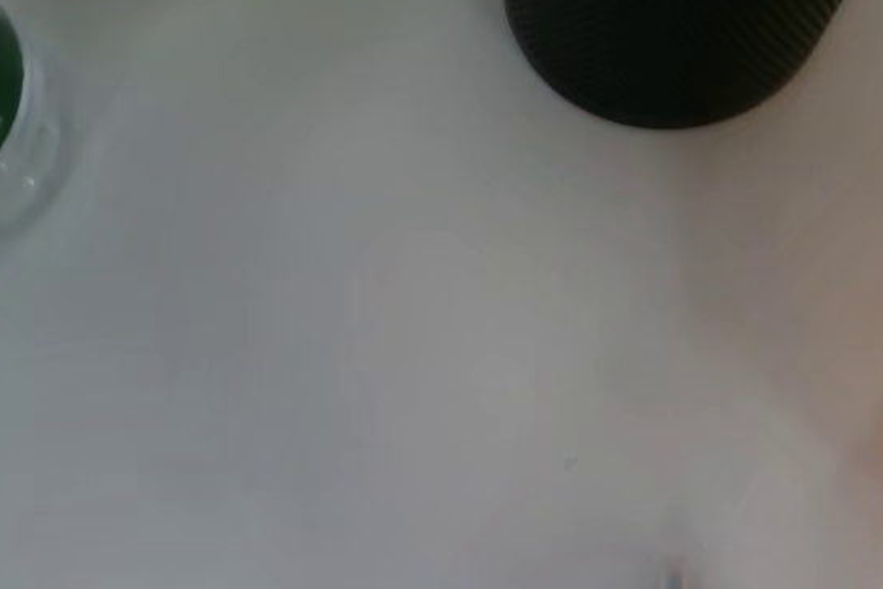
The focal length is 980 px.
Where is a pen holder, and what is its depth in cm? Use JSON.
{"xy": [676, 38], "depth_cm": 19.6}
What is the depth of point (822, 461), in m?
0.214
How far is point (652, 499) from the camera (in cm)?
21.4
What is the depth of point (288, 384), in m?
0.224
